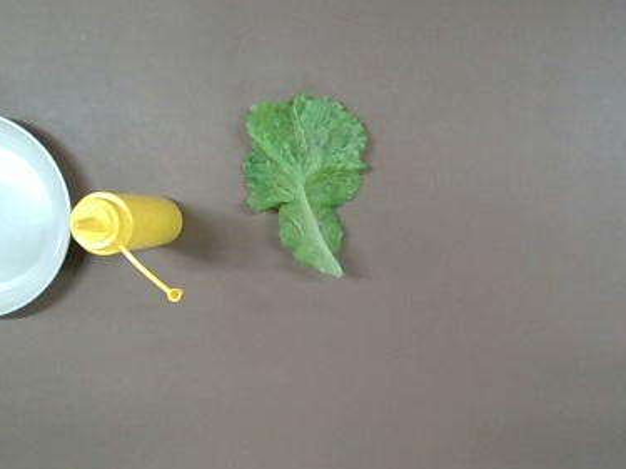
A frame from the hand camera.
Please tell me the depth of point [24, 261] as seen from the camera. No need to be exact. Tell me briefly.

The camera is 64 cm from point [24, 261].

What's the depth of point [344, 129] in this frame? No need to be exact. Tell me briefly.

Maybe 61 cm.

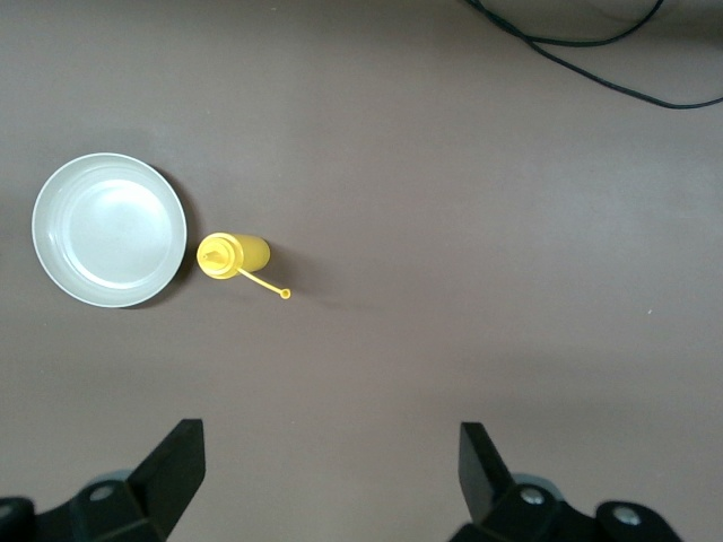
Please tell me the depth of point [333, 128] as seen from the camera. No need to be exact. Tell me briefly.

The camera is 57 cm from point [333, 128].

What's the depth of point [684, 440] in this frame? No need to be exact. Tell me briefly.

Maybe 61 cm.

